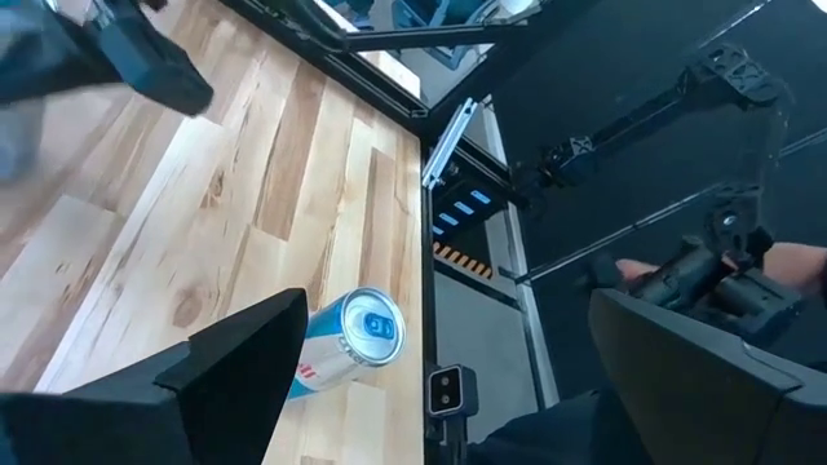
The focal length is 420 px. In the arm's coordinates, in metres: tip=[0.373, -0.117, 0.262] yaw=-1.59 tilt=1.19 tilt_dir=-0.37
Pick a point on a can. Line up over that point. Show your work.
Can: at (354, 340)
Where the gripper would land: below the image
Gap right in the image ≈ 0.057 m
Gap up in the image ≈ 0.064 m
Image right, in the arm's axes = (cos(yaw), sin(yaw)) = (cos(-1.59), sin(-1.59)) = (-0.019, -1.000)
Image up, in the arm's axes = (-sin(yaw), cos(yaw)) = (1.000, -0.019)
Move = gap right × image right + gap up × image up = 0.057 × (-0.019, -1.000) + 0.064 × (1.000, -0.019) = (0.063, -0.058) m
New position = tip + move = (0.373, -0.117) + (0.063, -0.058) = (0.436, -0.175) m
Distance to move = √(0.063² + (-0.058)²) = 0.086 m
Lined up before moving (within 0.02 m)? 0.086 ≥ 0.02, so no
